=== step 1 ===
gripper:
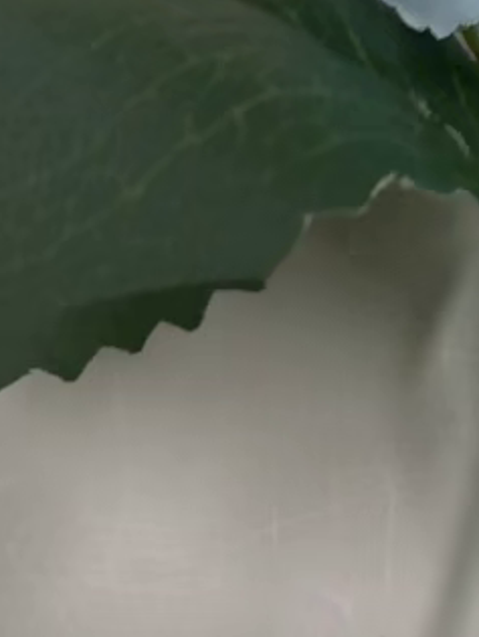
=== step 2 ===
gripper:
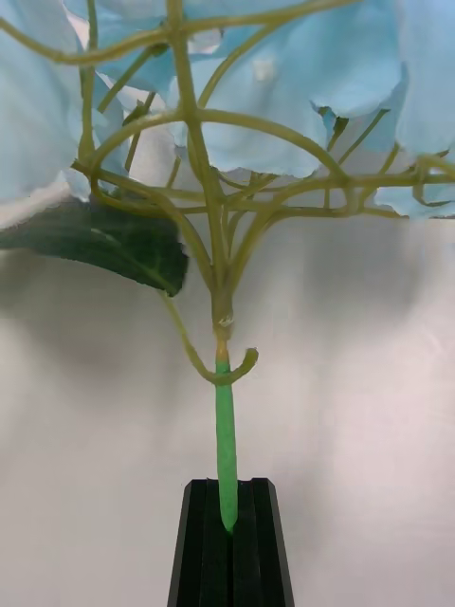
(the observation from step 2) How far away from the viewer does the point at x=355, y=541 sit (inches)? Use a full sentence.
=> From the look of it, the point at x=355, y=541 is 5in from the camera.
